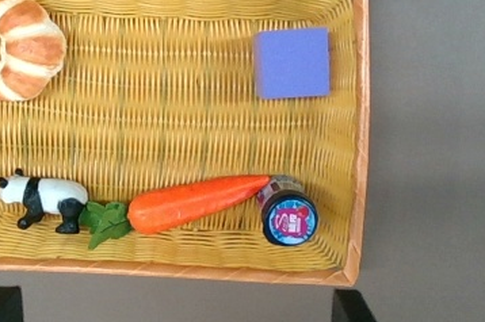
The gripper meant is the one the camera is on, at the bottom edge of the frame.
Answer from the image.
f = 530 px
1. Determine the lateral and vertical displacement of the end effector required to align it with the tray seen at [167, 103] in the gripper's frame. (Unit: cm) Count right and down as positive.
[-3, -5]
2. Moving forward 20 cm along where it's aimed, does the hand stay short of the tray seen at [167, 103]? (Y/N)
Y
